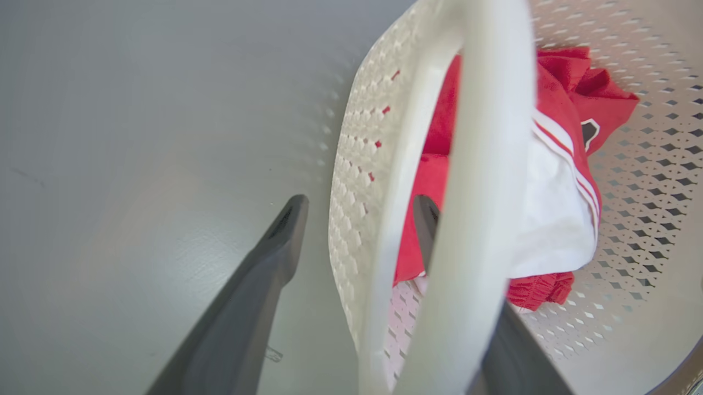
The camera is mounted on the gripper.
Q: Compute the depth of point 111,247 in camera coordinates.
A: I'd estimate 155 mm.
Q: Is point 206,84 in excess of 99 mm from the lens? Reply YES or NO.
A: YES
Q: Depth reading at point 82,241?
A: It's about 149 mm away.
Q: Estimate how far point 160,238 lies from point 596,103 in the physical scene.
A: 295 mm or so.
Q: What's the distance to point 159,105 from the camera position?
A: I'd estimate 147 mm.
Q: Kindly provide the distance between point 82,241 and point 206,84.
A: About 117 mm.
